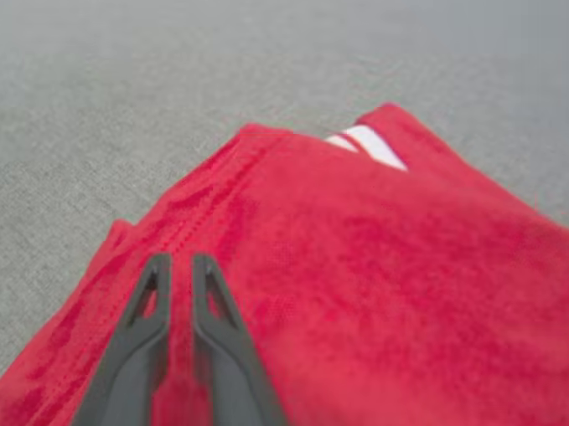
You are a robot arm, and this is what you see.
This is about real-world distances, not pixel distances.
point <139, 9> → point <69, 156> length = 0.191 m
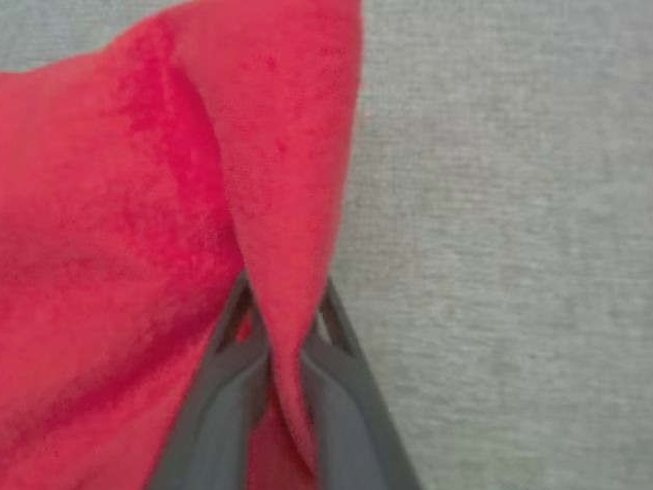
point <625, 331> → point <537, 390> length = 0.025 m
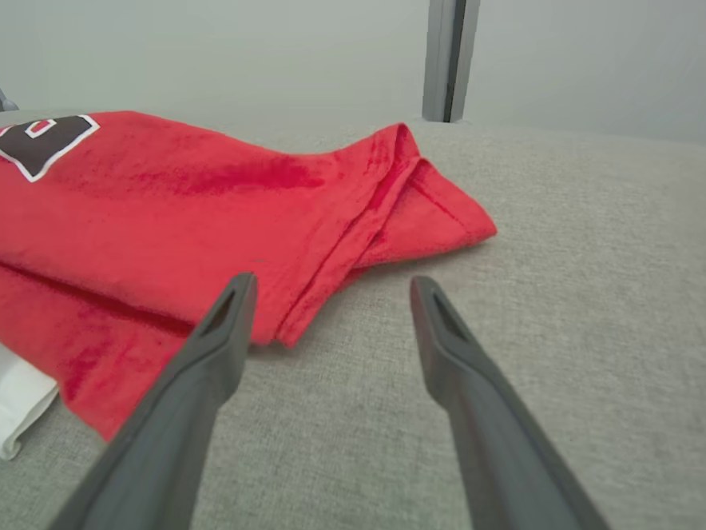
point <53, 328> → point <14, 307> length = 0.019 m
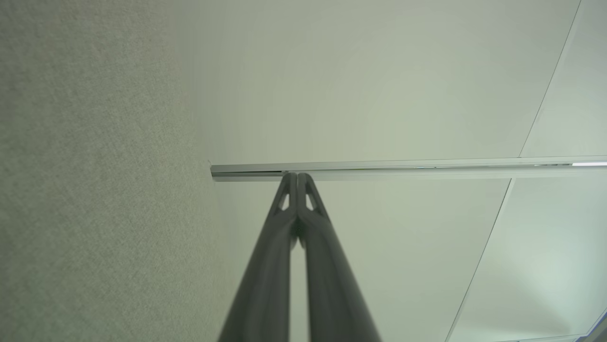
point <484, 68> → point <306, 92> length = 0.511 m
